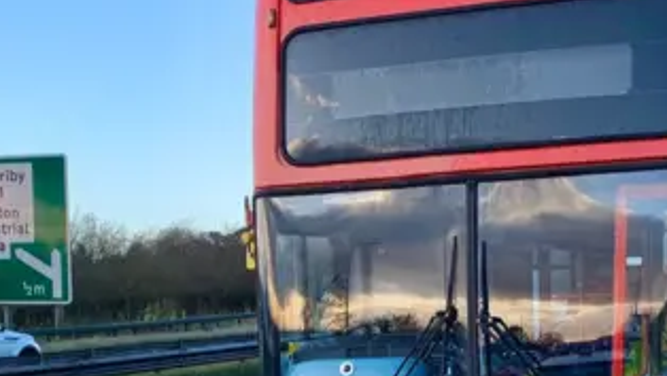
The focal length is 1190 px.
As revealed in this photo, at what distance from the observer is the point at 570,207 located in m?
5.88

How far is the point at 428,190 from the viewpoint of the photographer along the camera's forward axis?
6082 millimetres

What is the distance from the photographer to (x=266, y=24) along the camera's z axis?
6.57 m

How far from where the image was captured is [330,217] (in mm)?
6258

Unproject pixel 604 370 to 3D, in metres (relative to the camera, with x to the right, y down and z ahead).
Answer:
(1.31, 0.88, 5.72)

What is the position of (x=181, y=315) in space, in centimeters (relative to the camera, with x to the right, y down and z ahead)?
(-554, 465, 4332)

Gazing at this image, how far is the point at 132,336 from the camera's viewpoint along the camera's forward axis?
3564 centimetres

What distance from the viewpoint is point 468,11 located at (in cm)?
617

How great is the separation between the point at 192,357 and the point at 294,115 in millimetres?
18221

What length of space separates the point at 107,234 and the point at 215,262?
4209 millimetres

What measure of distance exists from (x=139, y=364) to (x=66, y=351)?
5.19m

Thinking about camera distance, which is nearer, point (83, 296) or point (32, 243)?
point (32, 243)

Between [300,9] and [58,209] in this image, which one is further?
[58,209]

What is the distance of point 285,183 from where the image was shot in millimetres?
6354

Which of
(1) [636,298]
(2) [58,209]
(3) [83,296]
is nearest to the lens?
(1) [636,298]

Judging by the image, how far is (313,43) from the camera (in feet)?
21.1

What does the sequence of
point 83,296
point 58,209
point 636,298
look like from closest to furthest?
point 636,298
point 58,209
point 83,296

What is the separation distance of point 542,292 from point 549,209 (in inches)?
16.2

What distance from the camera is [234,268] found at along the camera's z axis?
152 ft

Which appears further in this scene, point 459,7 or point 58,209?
point 58,209

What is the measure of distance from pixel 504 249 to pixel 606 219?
1.69ft

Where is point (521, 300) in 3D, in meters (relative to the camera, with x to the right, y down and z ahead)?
(0.93, 0.56, 5.86)

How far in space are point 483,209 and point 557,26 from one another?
984mm
